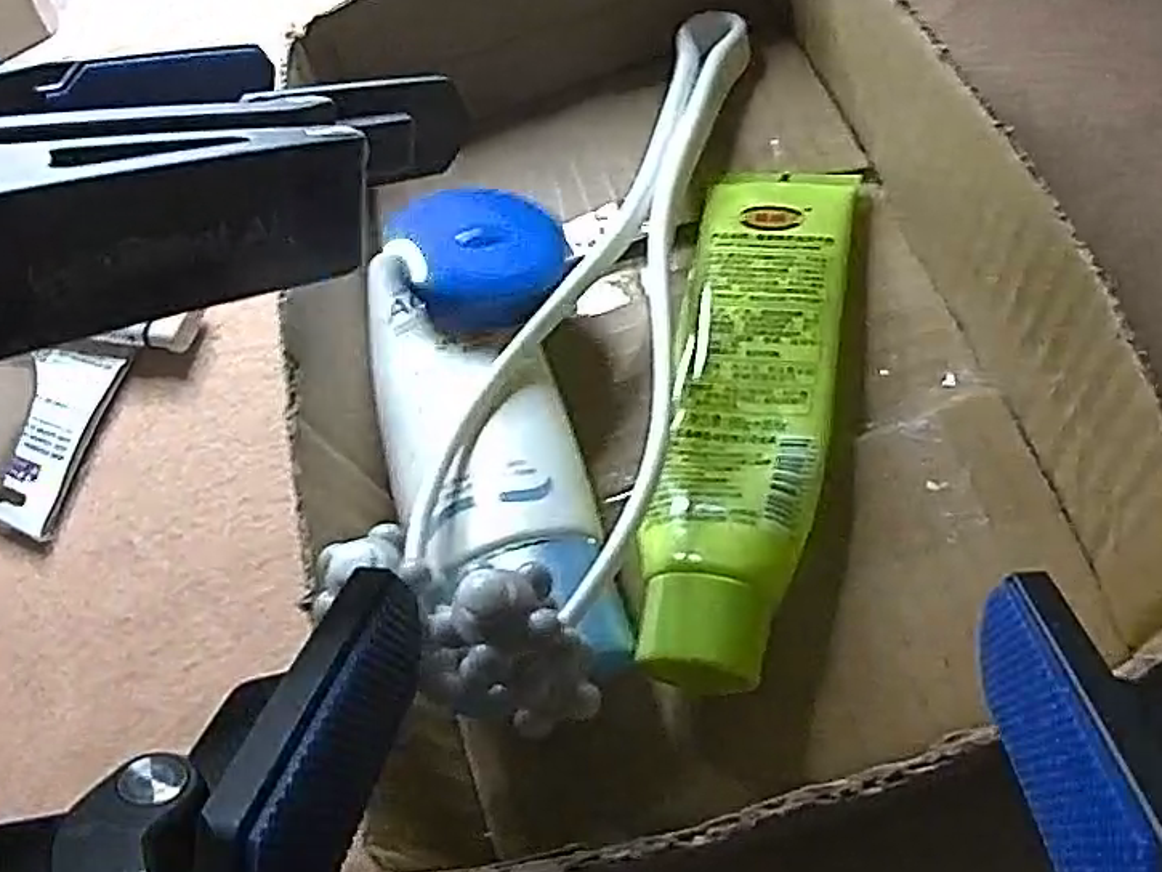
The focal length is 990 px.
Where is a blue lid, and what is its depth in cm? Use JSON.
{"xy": [491, 252], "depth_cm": 25.1}
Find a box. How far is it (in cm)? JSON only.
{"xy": [997, 427], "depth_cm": 24.1}
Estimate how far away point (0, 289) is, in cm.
8.0
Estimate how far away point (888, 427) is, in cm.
24.8
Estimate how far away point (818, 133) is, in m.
0.306
